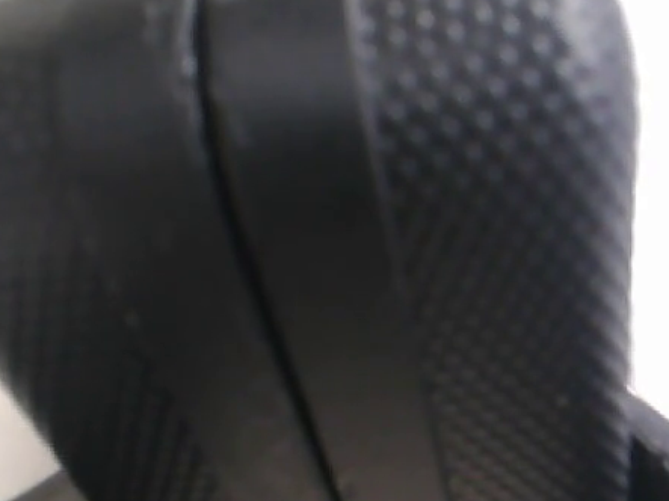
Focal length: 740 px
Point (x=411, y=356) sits 6 cm from the camera.
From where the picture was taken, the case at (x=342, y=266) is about 6 cm away.
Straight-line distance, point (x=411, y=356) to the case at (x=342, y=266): 1 cm.
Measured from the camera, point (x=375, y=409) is 7 cm away.
